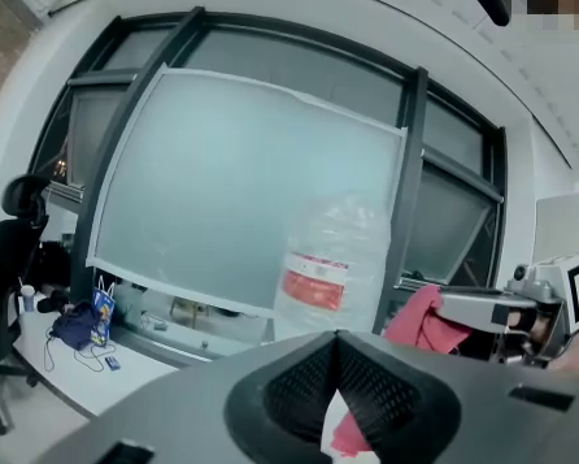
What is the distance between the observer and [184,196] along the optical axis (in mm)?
974

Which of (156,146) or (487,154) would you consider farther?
(487,154)

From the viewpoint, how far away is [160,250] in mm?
967

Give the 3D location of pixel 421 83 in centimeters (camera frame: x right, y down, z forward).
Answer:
(83.5, -102.9, 94.8)

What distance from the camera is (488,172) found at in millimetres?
1067

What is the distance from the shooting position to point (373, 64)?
1.060 metres

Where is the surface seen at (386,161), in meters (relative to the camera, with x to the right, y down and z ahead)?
(0.551, -0.419, 1.014)

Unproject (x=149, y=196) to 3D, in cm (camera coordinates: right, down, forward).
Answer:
(-74.7, -18.5, 96.9)

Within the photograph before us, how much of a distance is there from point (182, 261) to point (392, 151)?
1.318 m

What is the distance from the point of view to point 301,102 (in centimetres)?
100.6

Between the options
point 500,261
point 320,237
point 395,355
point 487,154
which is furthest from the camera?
point 487,154

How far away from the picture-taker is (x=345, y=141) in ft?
3.309

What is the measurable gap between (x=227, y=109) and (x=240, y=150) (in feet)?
0.864

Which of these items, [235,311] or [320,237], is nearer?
[320,237]

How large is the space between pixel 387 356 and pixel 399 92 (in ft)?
5.343

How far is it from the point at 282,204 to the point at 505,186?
1655mm

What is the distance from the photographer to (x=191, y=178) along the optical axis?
0.976m

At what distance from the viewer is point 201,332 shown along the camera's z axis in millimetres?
1125

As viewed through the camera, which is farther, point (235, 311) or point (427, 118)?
point (427, 118)

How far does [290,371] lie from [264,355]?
1.5cm

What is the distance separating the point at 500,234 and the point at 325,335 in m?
1.691

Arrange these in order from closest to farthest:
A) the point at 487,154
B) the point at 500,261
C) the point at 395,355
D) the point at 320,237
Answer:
1. the point at 395,355
2. the point at 320,237
3. the point at 500,261
4. the point at 487,154

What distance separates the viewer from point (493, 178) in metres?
1.023
